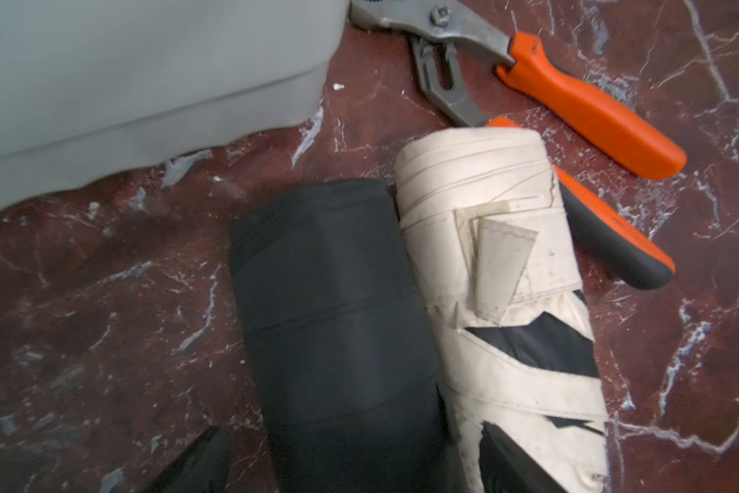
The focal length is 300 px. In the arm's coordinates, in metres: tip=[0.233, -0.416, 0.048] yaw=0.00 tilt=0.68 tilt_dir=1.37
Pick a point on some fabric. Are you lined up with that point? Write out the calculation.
Fabric: at (338, 338)
Going straight down, the gripper lands at: (351, 437)
Error right in the picture ~ -0.006 m
Error up in the picture ~ 0.029 m
Picture right, in the arm's axes = (cos(yaw), sin(yaw)) = (cos(0.00), sin(0.00)) = (1.000, 0.000)
Picture up, in the arm's axes = (-sin(yaw), cos(yaw)) = (0.000, 1.000)
Move = error right * picture right + error up * picture up = -0.006 * (1.000, 0.000) + 0.029 * (0.000, 1.000) = (-0.006, 0.029) m
Goal = tip + move = (0.233, -0.416) + (-0.006, 0.029) = (0.227, -0.387) m
Length of the move = sqrt((-0.006)**2 + 0.029**2) = 0.030 m
Lined up (within 0.02 m)? 0.030 >= 0.02, so no
